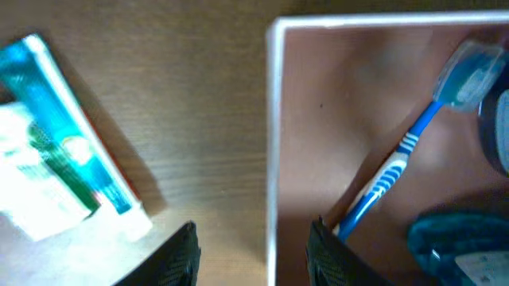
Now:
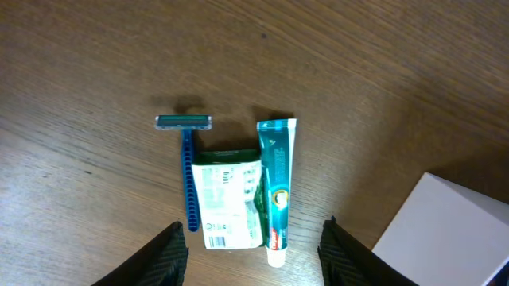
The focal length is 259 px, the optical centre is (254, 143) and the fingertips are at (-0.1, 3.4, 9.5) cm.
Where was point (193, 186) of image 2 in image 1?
out of view
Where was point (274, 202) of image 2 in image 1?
[69, 157]
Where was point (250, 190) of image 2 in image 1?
[14, 150]
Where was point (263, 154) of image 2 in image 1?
[21, 99]
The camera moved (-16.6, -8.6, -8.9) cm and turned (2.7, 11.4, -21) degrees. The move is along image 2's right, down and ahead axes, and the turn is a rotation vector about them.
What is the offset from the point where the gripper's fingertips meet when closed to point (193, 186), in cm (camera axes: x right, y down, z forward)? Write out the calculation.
Match in image 1: out of view, so can't triangulate
Depth by eye ≈ 23.3 cm
Right of the camera = (x − centre x) × depth / focal length = (193 − 254) × 23.3 / 259 = -5.5 cm
Down from the camera = (y − centre y) × depth / focal length = (186 − 143) × 23.3 / 259 = 3.9 cm
From the fingertips = (right, down, depth) − fingertips = (-5.5, 3.9, 23.3) − (-0.1, 3.4, 9.5) = (-5.4, 0.5, 13.8) cm
If I closed now, would that point be between the fingertips? no
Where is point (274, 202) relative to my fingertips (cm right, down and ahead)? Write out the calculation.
Match in image 1: (69, 157)
Lens distortion: small
With the camera's turn undone = (69, 157) rotated by (-2.7, -11.4, 21) degrees = (-14, 82)
Parallax in x = -14 − 274 = -288 px
Pixels from centre = -14 − 254 = -268 px
Depth = (focal length × move right − pixels from centre × move ahead) / parallax = (259 × (-16.6) − (-268) × (-8.9)) / (-288) = (-4299.4 − 2385.2) / (-288) = -6684.6 / (-288) = 23.2 cm
Right of the camera = (x − centre x) × depth / focal length = (274 − 254) × 23.2 / 259 = 1.8 cm
Down from the camera = (y − centre y) × depth / focal length = (202 − 143) × 23.2 / 259 = 5.3 cm
From the fingertips = (right, down, depth) − fingertips = (1.8, 5.3, 23.2) − (-0.1, 3.4, 9.5) = (1.9, 1.9, 13.7) cm
If I closed now, would that point be between the fingertips? no
